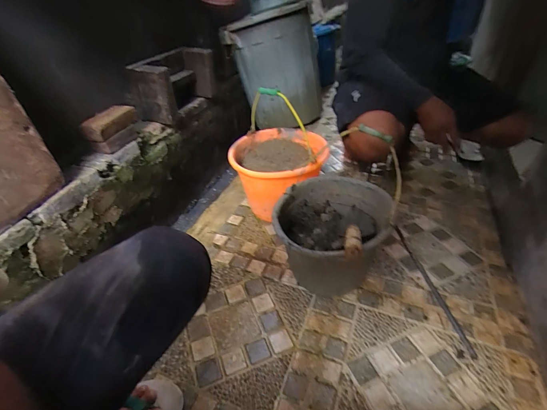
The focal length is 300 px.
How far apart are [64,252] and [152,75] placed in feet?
1.99

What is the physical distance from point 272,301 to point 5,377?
0.53 meters

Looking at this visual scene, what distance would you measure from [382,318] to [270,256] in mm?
325

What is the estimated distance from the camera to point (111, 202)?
0.97 m

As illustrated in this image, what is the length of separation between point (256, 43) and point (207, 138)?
45.1cm

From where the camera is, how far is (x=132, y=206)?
1.05 meters

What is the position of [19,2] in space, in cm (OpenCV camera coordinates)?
(-63.3, -50.6, 75.8)

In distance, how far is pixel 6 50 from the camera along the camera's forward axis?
77.1cm

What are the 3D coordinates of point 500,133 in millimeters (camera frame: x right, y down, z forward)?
(775, -244, 1038)

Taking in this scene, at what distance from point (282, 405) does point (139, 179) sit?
0.83 metres

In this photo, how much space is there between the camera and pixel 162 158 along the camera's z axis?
3.819 feet

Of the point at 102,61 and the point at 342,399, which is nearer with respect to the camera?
the point at 342,399

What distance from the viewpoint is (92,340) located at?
323mm

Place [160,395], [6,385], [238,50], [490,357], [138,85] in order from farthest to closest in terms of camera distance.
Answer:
1. [238,50]
2. [138,85]
3. [490,357]
4. [160,395]
5. [6,385]

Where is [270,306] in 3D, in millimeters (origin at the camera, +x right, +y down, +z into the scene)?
(-8, 246, 735)

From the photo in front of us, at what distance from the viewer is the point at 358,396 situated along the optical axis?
1.887 ft

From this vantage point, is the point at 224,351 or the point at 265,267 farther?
the point at 265,267

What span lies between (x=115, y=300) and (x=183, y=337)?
0.40 metres

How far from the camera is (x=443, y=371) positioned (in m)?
0.61

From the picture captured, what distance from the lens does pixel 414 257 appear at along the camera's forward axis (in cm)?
84.8

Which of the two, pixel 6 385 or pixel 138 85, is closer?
pixel 6 385

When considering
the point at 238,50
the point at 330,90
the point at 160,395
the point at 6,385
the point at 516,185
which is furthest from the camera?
the point at 330,90

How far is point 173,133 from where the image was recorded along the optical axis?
117.8 centimetres
